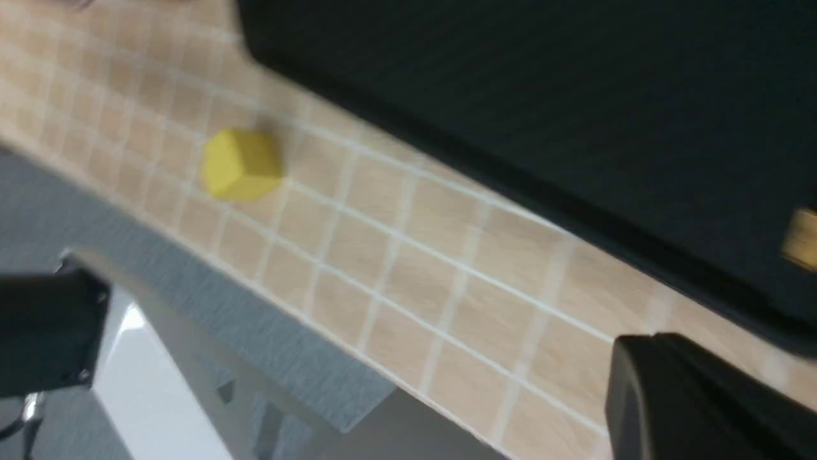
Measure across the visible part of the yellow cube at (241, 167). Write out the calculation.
True size ≈ 4.8 cm
Endpoints: (239, 201), (245, 128)
Size in the image = √((245 − 239)² + (201 − 128)²) = 73 px
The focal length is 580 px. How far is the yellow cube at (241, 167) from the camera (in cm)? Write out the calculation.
Depth = focal length × true size ÷ size in the image = 580 × 4.8 ÷ 73 = 38.1 cm
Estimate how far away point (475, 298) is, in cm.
30.4
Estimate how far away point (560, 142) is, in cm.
27.7
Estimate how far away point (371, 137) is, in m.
0.339
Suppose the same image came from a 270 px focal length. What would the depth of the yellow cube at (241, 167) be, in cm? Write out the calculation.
Depth = focal length × true size ÷ size in the image = 270 × 4.8 ÷ 73 = 17.8 cm
